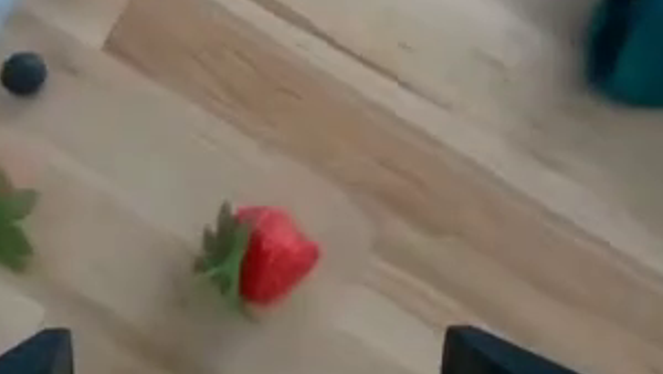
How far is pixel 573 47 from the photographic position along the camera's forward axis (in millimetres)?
295

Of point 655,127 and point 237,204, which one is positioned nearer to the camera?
point 237,204

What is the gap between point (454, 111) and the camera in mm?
280

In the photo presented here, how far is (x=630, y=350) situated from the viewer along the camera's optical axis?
28.1cm

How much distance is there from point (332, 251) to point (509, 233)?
2.61 inches

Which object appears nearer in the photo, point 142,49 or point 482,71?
point 142,49

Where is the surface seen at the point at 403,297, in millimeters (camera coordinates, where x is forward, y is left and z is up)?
(264, -25, -40)

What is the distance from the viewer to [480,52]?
28.6 centimetres

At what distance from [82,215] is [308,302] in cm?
8.5

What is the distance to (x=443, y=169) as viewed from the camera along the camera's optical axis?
275mm

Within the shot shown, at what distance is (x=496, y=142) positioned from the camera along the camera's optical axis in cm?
28.2

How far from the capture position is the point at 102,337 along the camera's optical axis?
236mm

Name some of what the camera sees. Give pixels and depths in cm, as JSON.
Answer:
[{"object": "strawberry", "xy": [257, 255], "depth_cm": 22.9}]

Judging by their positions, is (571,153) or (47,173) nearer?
(47,173)

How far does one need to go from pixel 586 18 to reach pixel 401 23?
0.237 feet

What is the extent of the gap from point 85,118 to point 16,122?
2.4cm

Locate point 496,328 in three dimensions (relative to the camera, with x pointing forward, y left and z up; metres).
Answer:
(0.270, -0.058, -0.051)

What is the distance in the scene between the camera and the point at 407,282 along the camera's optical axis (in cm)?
26.6
